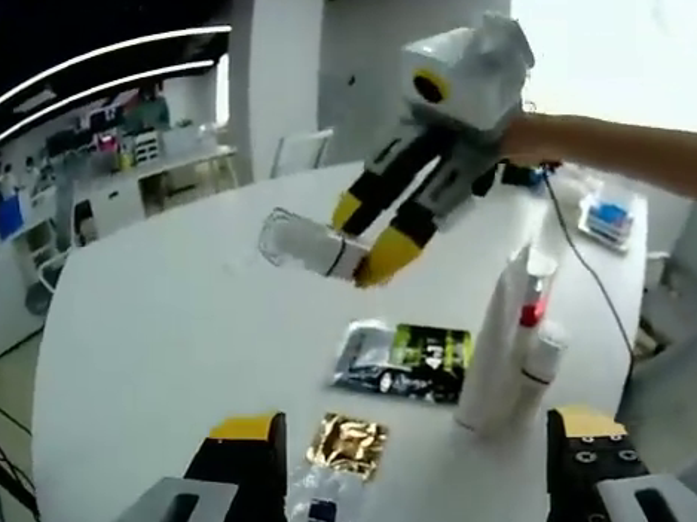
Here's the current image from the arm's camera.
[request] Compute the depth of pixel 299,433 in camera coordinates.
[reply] 265 mm
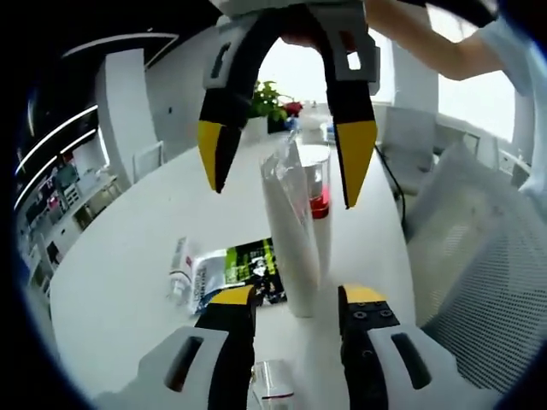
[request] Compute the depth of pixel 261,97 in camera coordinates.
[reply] 791 mm
